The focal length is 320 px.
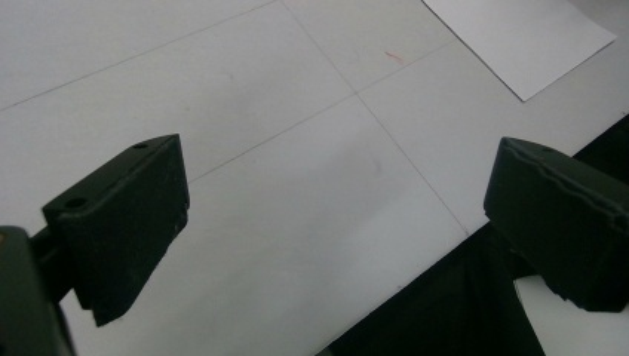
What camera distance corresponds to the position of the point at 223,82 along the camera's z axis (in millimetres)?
196

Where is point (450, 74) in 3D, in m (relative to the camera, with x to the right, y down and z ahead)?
(0.091, -0.069, 0.215)

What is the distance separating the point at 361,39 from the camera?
0.218m

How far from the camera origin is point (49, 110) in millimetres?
178

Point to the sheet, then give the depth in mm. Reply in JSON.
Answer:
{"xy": [519, 37], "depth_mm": 232}

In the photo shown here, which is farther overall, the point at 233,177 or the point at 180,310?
the point at 233,177

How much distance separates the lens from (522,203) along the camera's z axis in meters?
0.076

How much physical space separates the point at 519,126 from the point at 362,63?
109 mm

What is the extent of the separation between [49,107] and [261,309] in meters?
0.162

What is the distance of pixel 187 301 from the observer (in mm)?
150

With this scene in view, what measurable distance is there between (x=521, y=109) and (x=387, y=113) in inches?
3.60

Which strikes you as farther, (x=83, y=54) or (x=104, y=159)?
(x=83, y=54)

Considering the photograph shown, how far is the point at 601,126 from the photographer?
0.211m

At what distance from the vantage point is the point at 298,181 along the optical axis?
0.177 meters

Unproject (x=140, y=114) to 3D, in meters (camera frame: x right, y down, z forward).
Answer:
(-0.099, -0.036, 0.182)

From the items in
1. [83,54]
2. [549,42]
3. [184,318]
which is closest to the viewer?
[184,318]

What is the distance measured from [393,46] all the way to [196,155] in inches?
5.81

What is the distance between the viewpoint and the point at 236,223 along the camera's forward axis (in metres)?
0.166
